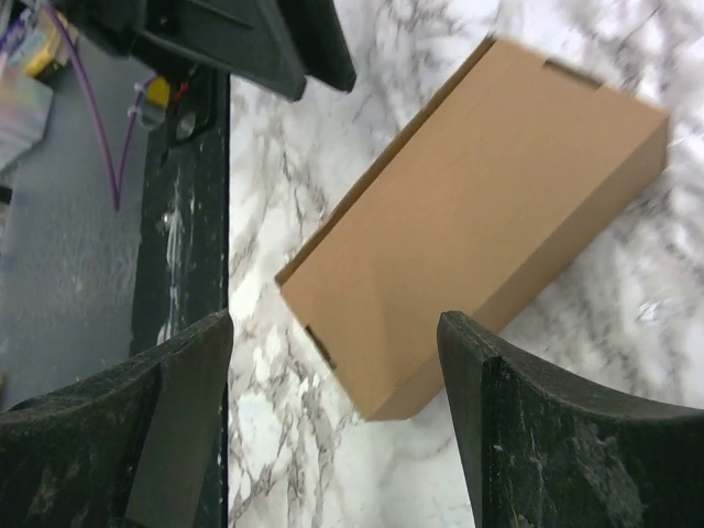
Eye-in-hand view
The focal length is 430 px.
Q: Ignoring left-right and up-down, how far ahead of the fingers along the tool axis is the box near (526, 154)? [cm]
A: Close to 7.8 centimeters.
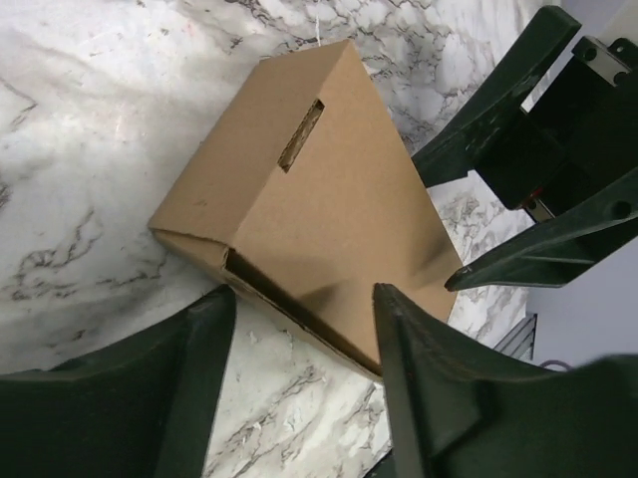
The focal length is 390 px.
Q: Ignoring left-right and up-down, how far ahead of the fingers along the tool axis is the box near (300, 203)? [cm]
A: Close to 1.5 centimeters.
